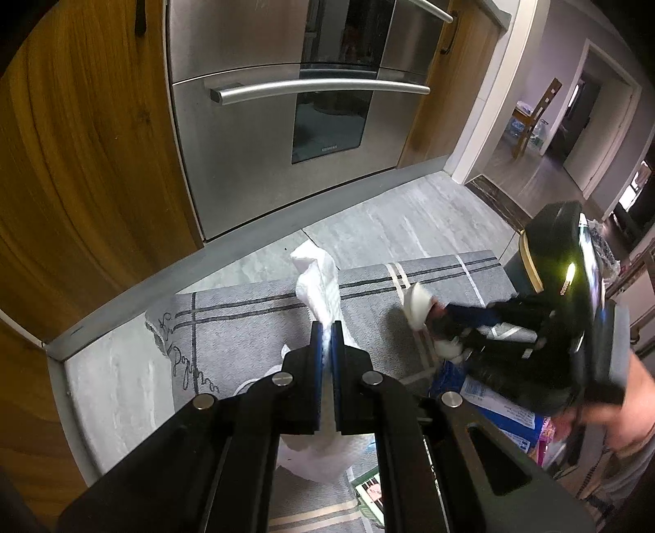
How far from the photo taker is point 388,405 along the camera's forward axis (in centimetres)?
6.2

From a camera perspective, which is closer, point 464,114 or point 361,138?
point 361,138

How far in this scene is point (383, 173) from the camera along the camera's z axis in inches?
28.01

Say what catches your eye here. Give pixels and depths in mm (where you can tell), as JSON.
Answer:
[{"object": "cup", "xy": [417, 306]}, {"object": "grey striped rug", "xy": [245, 323], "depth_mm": 259}, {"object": "green box", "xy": [368, 488]}, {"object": "steel oven", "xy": [286, 122], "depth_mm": 375}, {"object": "white paper towel", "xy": [319, 282]}]

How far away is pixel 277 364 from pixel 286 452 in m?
0.125

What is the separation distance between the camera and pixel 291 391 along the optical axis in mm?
75

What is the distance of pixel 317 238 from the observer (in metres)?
0.653

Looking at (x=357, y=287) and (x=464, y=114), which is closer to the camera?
(x=357, y=287)

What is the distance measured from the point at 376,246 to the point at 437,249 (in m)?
0.199

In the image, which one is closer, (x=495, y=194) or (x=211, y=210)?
(x=211, y=210)

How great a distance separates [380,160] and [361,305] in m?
0.503

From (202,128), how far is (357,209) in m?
0.526

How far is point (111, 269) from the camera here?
0.326 meters

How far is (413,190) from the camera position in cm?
84.5

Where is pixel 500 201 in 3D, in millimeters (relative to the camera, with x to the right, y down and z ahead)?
(839, -319, 955)

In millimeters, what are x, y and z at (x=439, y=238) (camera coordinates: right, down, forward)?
(357, -97, 723)

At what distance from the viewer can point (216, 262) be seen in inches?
20.91

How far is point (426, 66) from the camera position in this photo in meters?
0.432
